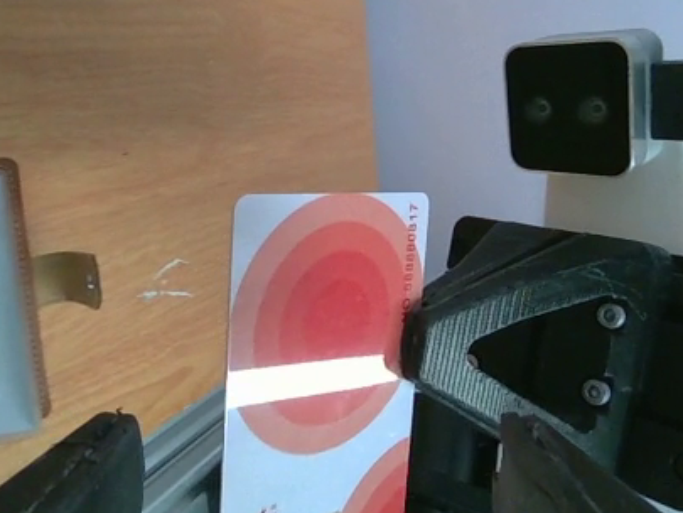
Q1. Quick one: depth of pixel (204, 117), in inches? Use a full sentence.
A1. The depth of pixel (204, 117) is 15.9 inches.

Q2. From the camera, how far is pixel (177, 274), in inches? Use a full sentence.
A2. The estimated depth of pixel (177, 274) from the camera is 15.0 inches.

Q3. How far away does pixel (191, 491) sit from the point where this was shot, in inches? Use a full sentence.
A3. The distance between the lens and pixel (191, 491) is 15.5 inches.

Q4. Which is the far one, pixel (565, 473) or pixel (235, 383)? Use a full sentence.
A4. Of the two, pixel (565, 473) and pixel (235, 383), the farther is pixel (235, 383).

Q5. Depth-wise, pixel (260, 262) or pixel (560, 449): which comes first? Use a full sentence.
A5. In the comparison between pixel (260, 262) and pixel (560, 449), the closer to the camera is pixel (560, 449).

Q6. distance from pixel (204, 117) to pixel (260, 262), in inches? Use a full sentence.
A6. The Euclidean distance from pixel (204, 117) to pixel (260, 262) measures 12.0 inches.

